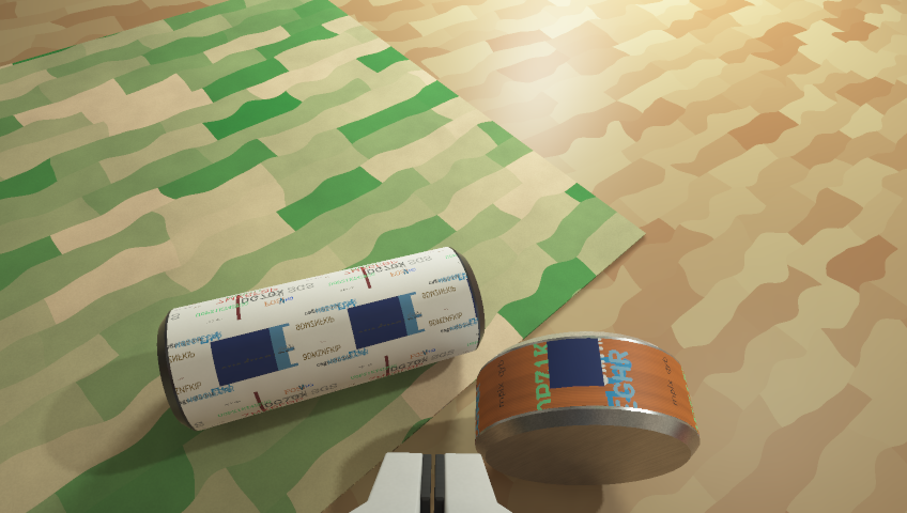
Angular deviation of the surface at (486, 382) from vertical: 17 degrees
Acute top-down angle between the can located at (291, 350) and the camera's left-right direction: 20 degrees
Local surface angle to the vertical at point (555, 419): 38 degrees
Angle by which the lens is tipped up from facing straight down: 38 degrees
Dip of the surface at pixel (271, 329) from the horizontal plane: 14 degrees
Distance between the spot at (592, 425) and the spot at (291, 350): 11.9 cm
